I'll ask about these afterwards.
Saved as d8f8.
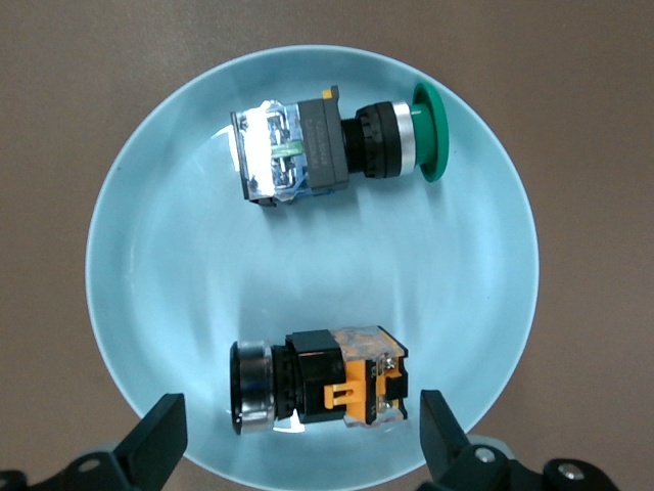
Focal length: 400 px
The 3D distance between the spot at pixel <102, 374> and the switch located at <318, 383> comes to 4 inches.
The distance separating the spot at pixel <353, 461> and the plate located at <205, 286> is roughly 4 inches.
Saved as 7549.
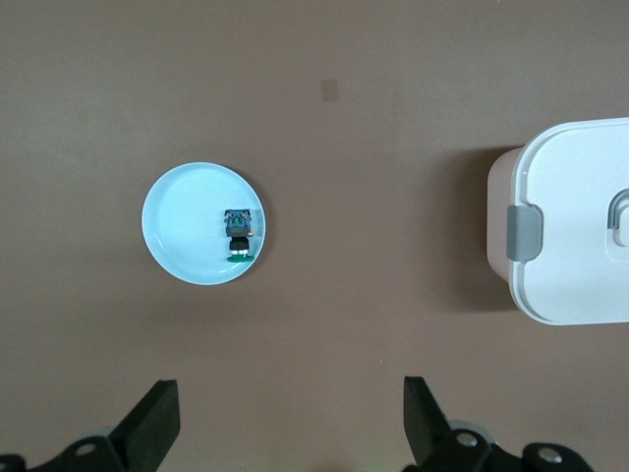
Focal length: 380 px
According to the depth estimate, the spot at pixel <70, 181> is 23 inches from the camera.
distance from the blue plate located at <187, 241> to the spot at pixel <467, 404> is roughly 21 inches
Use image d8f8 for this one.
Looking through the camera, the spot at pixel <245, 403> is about 6 inches away.
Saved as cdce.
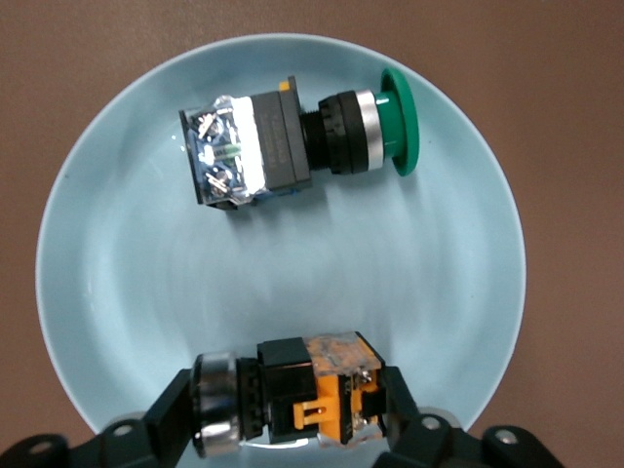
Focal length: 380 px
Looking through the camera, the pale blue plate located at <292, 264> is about 6 inches away.
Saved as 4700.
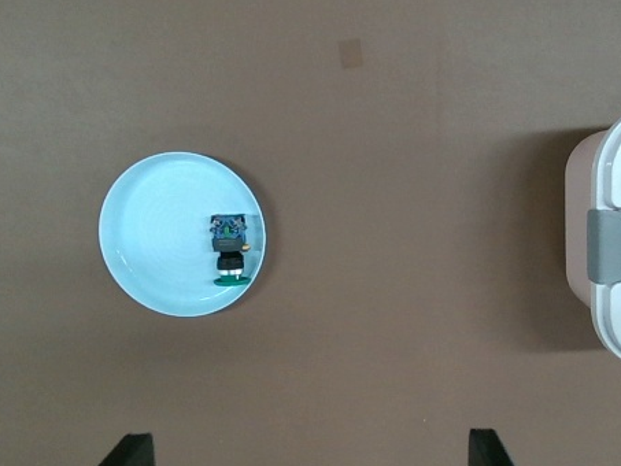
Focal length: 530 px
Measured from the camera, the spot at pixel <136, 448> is 6 inches away.
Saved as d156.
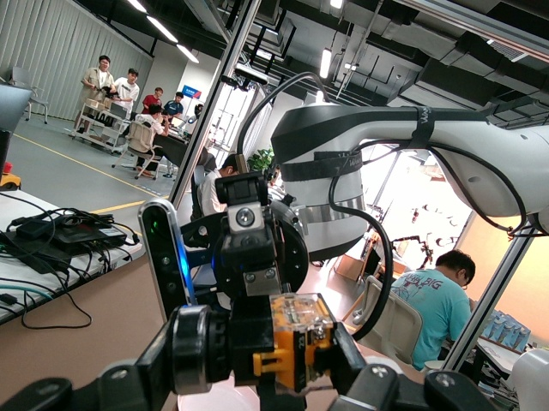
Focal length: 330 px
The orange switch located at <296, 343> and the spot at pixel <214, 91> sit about 45 inches from each other.
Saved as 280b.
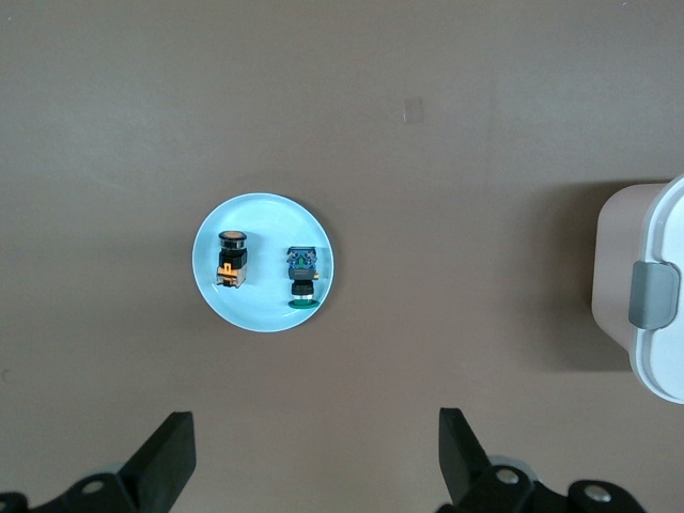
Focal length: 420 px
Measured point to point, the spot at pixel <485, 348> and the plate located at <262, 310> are 12 inches apart.
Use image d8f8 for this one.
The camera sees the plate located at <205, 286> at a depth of 7 inches.
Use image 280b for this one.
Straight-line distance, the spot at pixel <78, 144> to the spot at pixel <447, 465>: 23 inches.
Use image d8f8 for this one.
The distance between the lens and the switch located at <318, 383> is 6 inches.
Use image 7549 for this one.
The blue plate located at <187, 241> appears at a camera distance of 23 inches.
